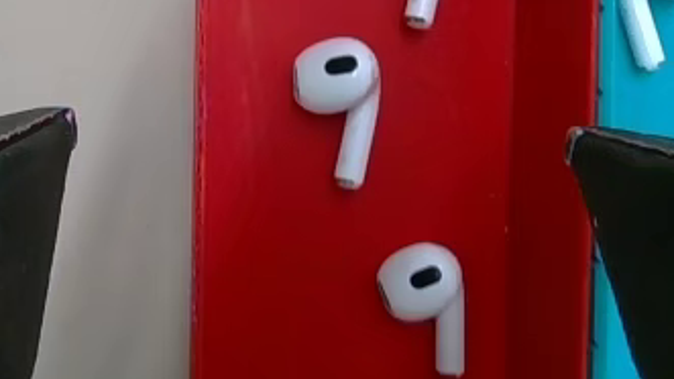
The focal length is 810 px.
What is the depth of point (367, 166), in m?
0.176
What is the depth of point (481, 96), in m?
0.180
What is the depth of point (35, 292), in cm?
8.6
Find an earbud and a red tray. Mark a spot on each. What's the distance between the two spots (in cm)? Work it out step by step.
Earbud: at (420, 278), depth ≈ 17.2 cm
Red tray: at (306, 369), depth ≈ 17.4 cm
Offset across the image ≈ 3.2 cm
Depth offset = 17.4 − 17.2 = 0.2 cm
Straight-line distance = √(offset across the image² + depth offset²) = √(3.2² + 0.2²) = 3.2 cm
